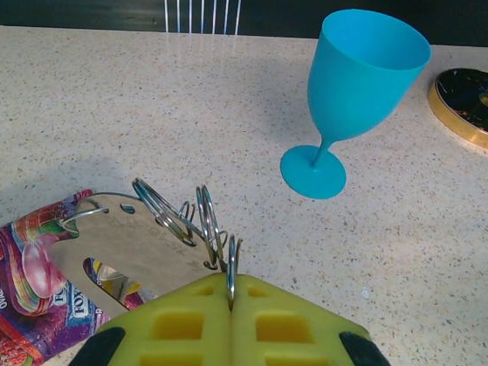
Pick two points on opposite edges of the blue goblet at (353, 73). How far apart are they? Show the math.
True size ≈ 18.3 cm
Edges: (284, 178), (392, 16)
Size in the image = √((392 - 284)² + (178 - 16)²) = 195 px
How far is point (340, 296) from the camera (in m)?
0.298
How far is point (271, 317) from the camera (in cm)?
7.1
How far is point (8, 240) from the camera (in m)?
0.272
